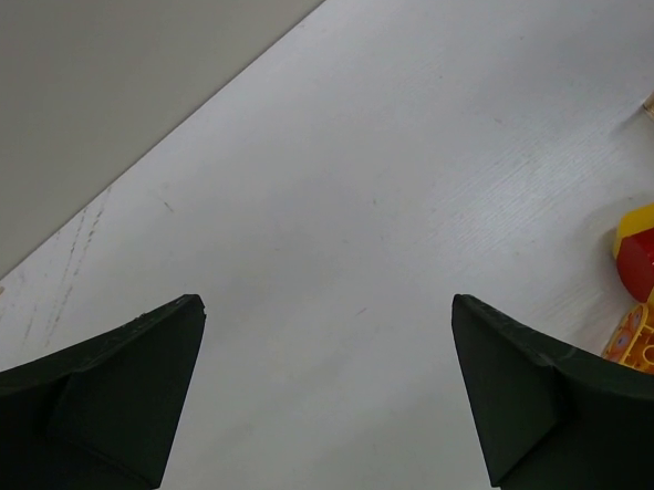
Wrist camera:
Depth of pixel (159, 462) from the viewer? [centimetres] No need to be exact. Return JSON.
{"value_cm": 12}
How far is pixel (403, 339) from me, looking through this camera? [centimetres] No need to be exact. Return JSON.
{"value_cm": 37}
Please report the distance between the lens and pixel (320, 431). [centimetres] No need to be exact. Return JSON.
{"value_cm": 37}
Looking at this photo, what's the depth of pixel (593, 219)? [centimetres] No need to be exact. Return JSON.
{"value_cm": 34}
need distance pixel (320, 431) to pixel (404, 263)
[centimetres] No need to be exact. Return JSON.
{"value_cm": 16}
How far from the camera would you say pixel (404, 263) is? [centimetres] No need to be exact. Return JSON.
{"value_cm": 38}
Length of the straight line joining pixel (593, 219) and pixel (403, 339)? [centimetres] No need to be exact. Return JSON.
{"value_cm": 18}
